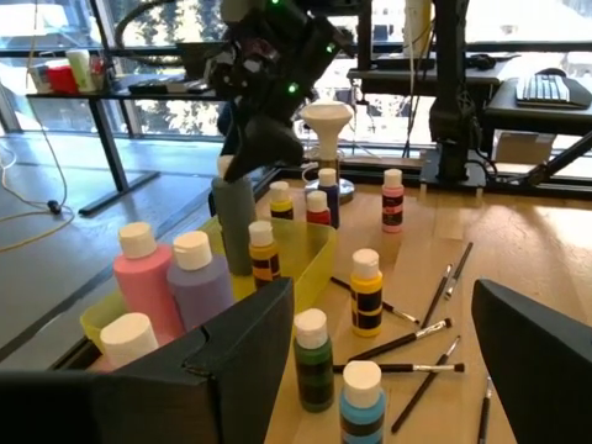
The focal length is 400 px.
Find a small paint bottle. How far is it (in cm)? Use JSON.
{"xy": [312, 341], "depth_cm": 32.7}
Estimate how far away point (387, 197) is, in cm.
62.8
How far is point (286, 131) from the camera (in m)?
0.429
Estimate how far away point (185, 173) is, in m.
3.190
